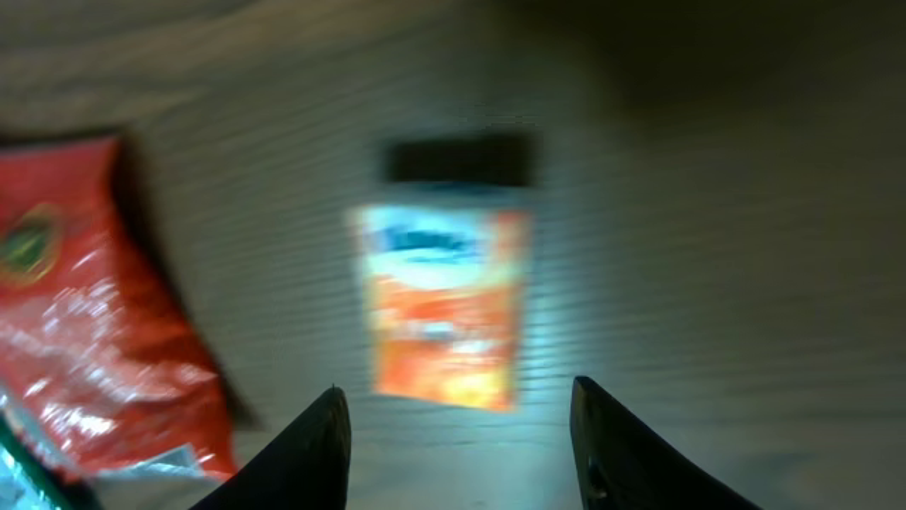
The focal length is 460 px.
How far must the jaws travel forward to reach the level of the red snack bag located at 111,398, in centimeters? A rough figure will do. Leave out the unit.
7
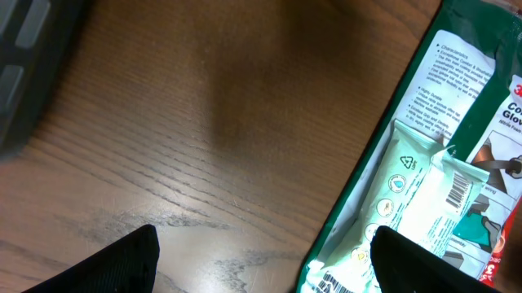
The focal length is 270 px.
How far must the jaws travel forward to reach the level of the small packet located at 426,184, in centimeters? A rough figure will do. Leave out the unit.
9
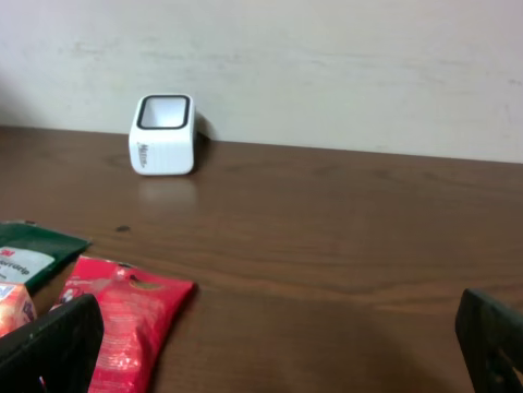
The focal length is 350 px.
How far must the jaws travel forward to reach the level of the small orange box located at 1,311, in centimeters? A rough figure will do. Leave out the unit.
11
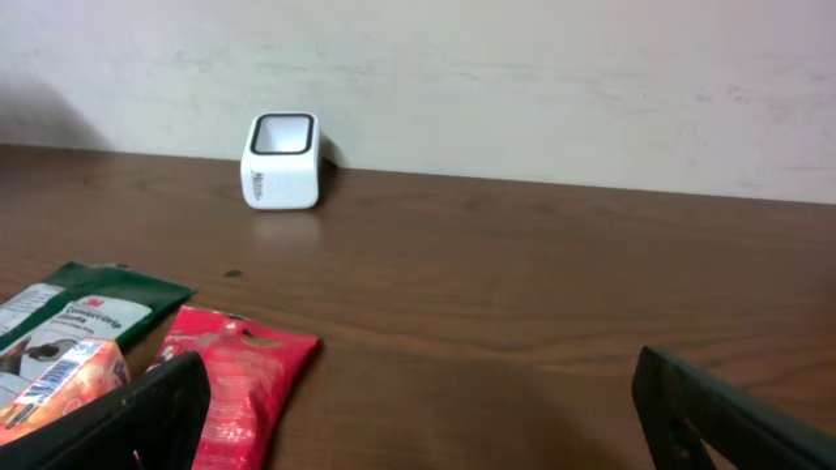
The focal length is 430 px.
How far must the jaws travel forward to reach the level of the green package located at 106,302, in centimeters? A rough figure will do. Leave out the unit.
21
